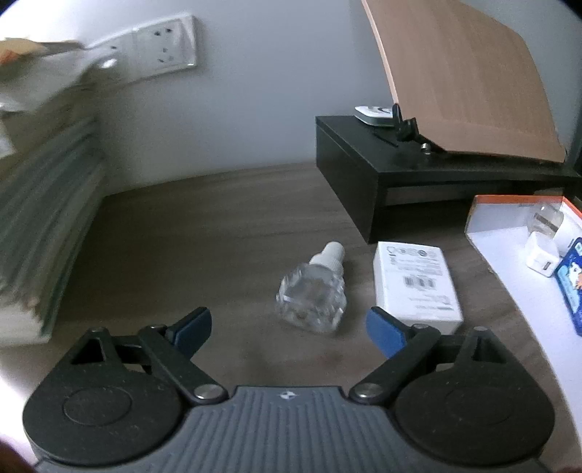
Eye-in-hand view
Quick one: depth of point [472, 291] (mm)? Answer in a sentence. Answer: That's 200mm.
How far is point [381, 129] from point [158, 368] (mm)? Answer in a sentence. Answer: It's about 321mm.
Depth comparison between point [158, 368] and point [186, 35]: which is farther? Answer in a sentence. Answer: Point [186, 35] sits farther back.
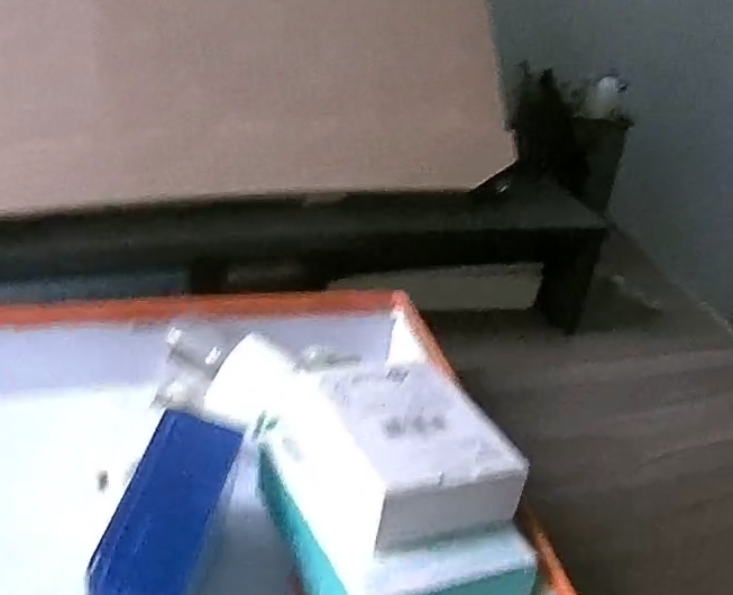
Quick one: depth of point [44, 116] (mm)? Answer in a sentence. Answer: That's 403mm.
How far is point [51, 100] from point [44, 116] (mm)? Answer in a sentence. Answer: It's about 9mm.
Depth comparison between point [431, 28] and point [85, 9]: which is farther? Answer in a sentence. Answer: Point [431, 28] sits farther back.
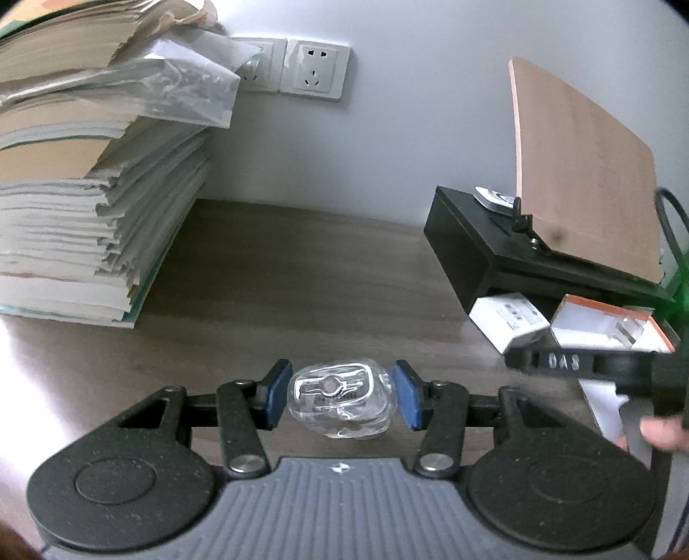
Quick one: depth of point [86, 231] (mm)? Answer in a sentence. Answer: That's 162mm.
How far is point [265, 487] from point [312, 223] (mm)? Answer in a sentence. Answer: It's about 403mm.
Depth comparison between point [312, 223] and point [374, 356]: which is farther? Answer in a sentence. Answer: Point [312, 223] sits farther back.
